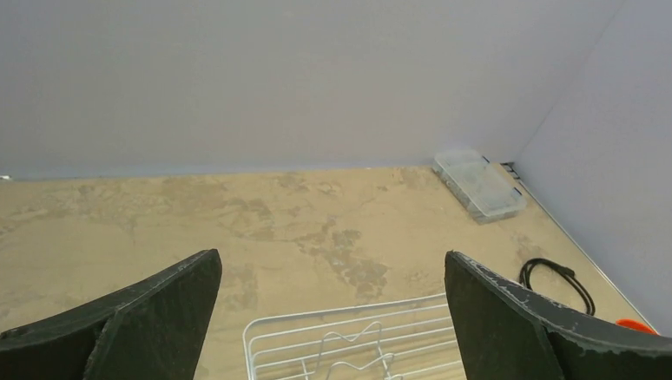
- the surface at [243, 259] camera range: 60.4 centimeters.
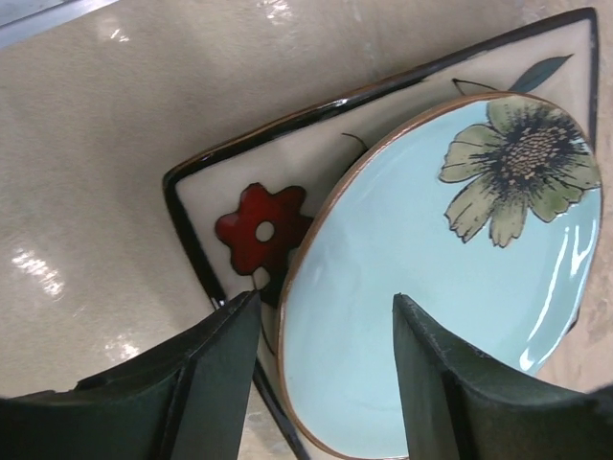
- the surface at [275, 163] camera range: 15.1 centimeters.
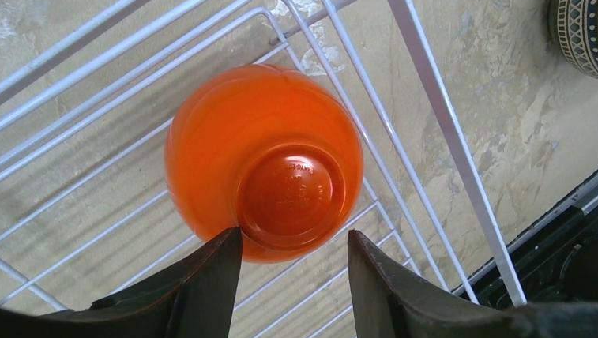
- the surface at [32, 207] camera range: 20.2 centimeters.
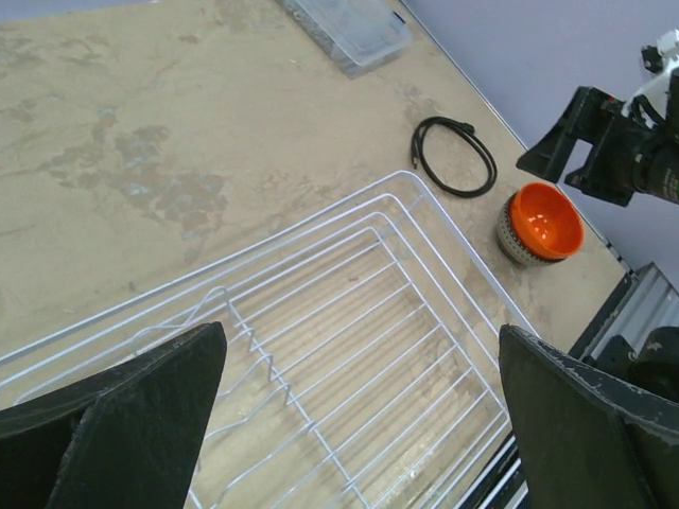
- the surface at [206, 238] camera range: 49.9 centimeters.
